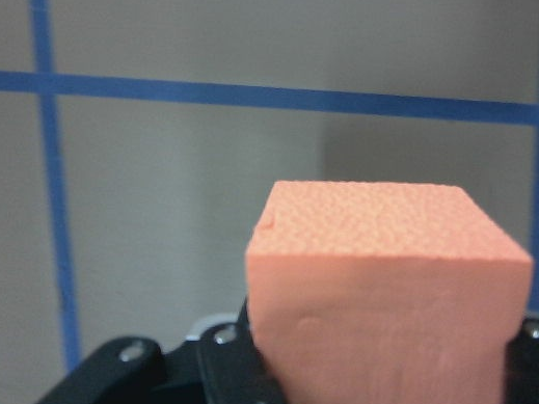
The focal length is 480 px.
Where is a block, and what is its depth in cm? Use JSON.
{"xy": [388, 289], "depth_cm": 10.7}
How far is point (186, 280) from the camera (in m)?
0.269
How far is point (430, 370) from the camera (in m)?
0.111
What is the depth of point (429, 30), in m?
0.230
